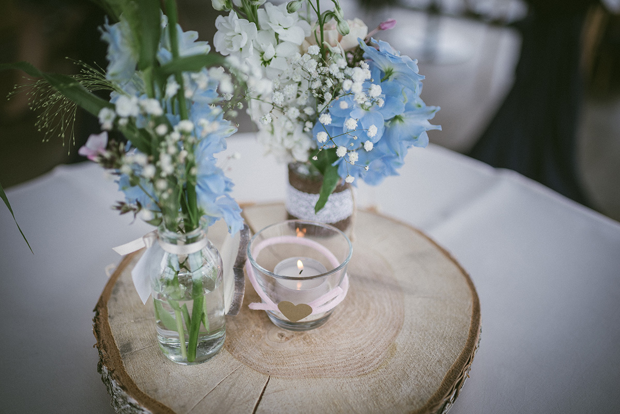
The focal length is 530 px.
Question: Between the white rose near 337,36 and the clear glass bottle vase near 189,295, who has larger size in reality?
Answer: clear glass bottle vase

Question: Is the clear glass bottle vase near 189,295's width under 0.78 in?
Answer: No

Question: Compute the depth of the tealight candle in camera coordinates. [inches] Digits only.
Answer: 15.0

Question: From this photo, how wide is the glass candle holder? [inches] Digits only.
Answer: 3.0

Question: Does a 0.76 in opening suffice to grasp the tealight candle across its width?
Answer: No

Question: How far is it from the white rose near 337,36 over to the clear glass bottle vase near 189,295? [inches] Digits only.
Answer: 8.4

